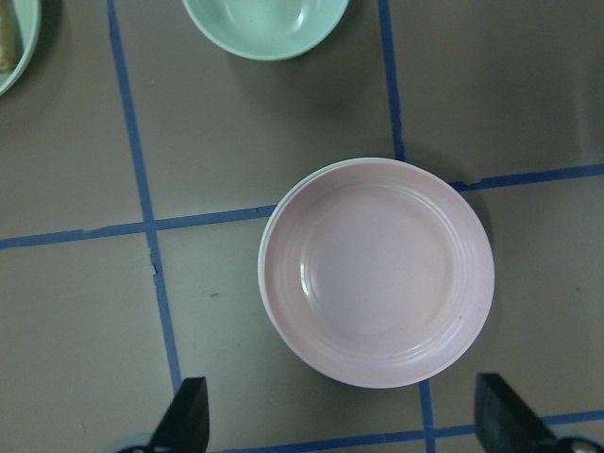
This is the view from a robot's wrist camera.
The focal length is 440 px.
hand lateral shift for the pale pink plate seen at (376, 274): 5.8 cm to the right
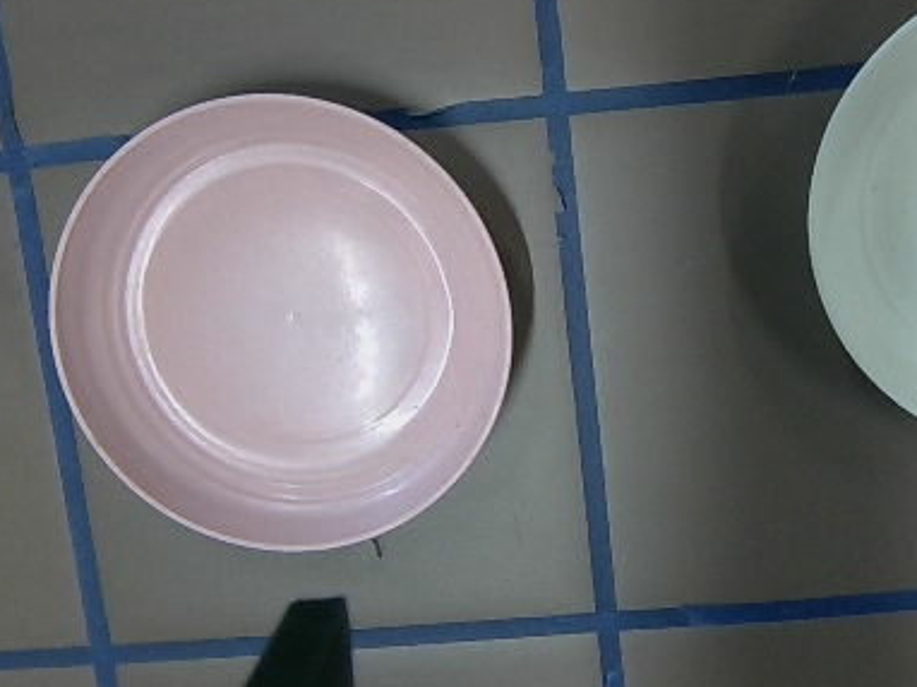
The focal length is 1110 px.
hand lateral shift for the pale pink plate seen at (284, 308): 15.5 cm to the left
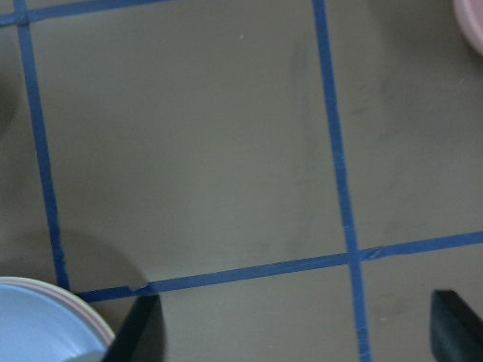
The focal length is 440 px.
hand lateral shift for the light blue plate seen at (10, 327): 22.1 cm to the left
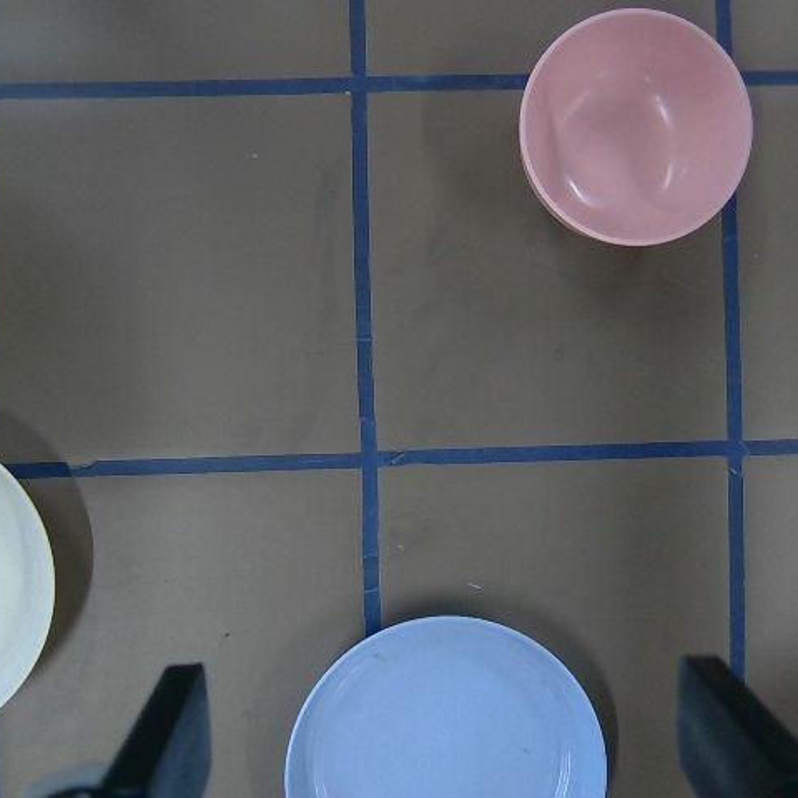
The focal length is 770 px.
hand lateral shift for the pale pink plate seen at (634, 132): 14.8 cm to the right
